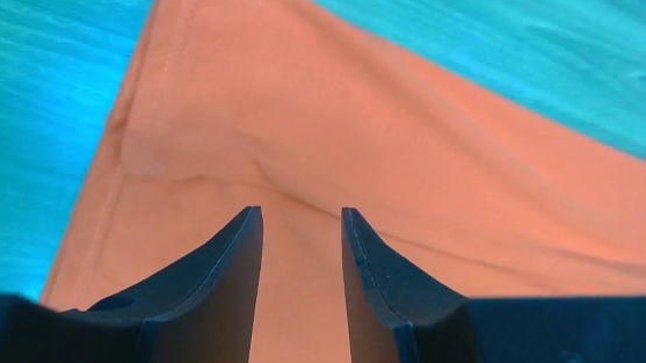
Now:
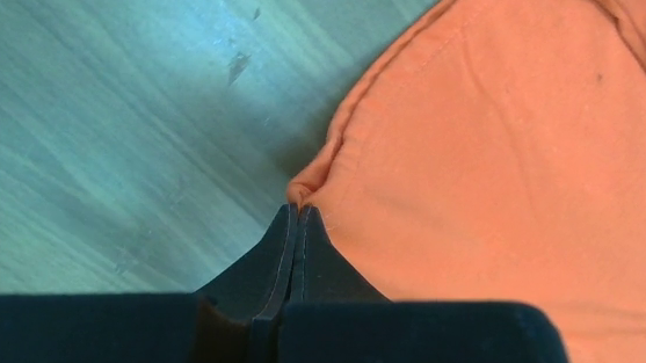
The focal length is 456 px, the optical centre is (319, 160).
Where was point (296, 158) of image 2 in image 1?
out of view
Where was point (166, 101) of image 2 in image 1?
out of view
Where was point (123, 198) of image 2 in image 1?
out of view
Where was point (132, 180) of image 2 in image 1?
out of view
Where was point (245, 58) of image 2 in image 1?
out of view
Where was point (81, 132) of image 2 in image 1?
out of view
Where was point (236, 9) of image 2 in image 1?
out of view
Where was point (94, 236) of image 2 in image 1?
out of view
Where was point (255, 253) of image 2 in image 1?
on the gripper
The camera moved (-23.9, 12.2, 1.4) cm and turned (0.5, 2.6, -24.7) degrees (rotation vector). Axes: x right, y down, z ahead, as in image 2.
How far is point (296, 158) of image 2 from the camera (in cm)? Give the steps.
In image 1: out of view, so can't triangulate
Depth by eye ≈ 21.1 cm
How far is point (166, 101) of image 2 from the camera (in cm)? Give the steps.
In image 1: out of view, so can't triangulate
Depth by eye ≈ 19.4 cm
